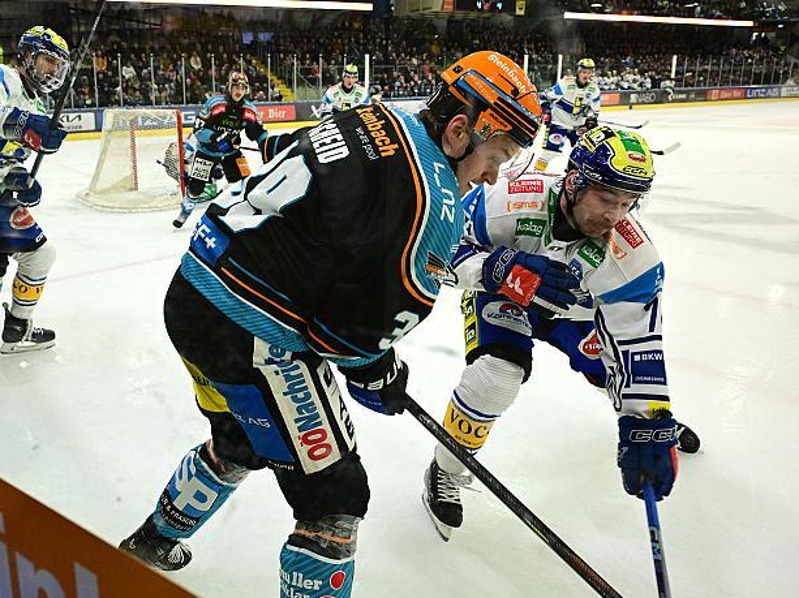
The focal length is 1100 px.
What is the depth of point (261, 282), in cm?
274.4
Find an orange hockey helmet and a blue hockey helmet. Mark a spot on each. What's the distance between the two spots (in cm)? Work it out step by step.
Orange hockey helmet: pixel (489, 98), depth ≈ 276.0 cm
Blue hockey helmet: pixel (613, 160), depth ≈ 334.2 cm
Offset across the image ≈ 46.3 cm
Depth offset = 334.2 − 276.0 = 58.2 cm
Distance = √(offset across the image² + depth offset²) = √(46.3² + 58.2²) = 74.4 cm
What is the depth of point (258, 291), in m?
2.747
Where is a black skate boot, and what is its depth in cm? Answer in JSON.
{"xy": [443, 498], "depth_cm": 373.5}
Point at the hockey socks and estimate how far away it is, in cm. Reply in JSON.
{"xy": [194, 493], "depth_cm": 322.2}
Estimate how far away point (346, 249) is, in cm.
262.8
